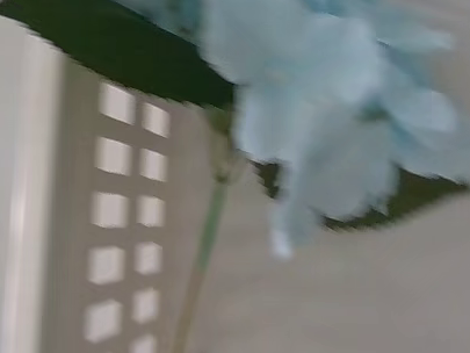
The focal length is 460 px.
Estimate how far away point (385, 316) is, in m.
0.232
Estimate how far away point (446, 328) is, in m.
0.223
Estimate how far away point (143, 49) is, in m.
0.159
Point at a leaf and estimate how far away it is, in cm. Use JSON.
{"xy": [105, 36], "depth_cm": 15.9}
